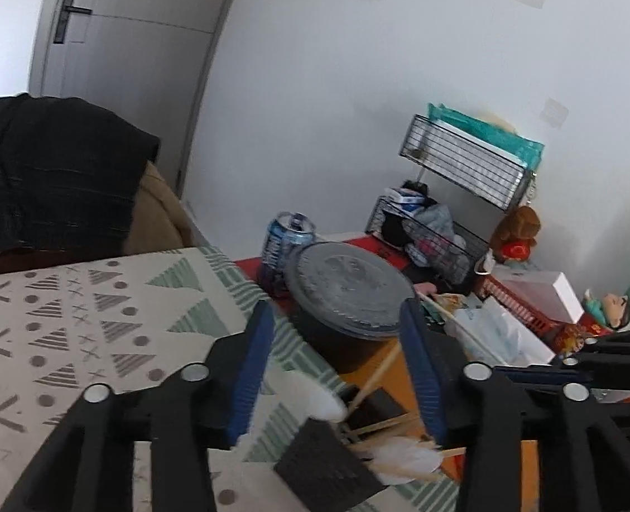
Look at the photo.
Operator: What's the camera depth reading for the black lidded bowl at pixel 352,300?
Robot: 370mm
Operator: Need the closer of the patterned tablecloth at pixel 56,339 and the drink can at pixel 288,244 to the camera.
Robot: the patterned tablecloth
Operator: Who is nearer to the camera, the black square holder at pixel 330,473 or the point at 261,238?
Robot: the black square holder at pixel 330,473
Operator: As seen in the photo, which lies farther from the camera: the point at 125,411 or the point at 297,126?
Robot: the point at 297,126
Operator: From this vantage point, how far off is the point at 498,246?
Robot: 624mm
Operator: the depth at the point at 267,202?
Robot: 1273mm
